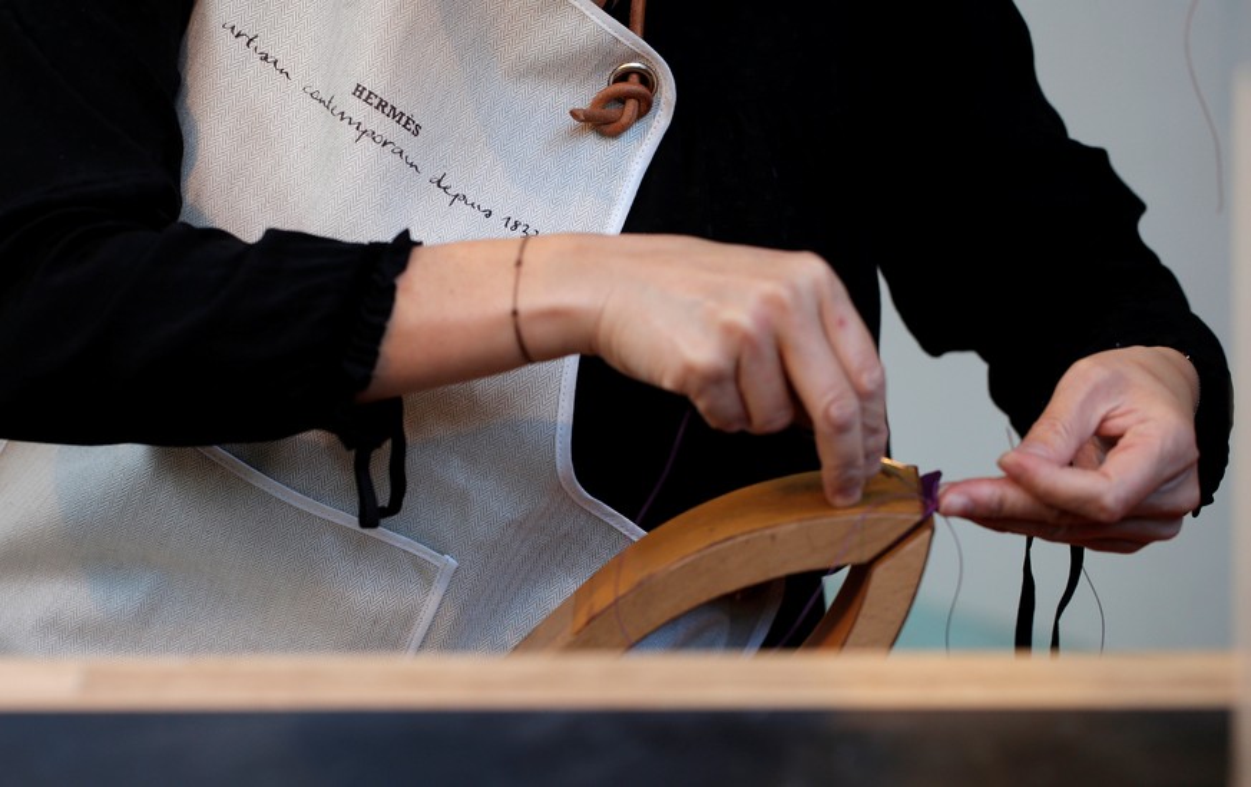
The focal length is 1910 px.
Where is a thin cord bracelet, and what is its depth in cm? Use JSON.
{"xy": [515, 301], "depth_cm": 83.0}
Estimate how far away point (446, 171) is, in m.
0.987
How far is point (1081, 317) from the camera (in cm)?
109.7
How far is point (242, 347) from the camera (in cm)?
82.0
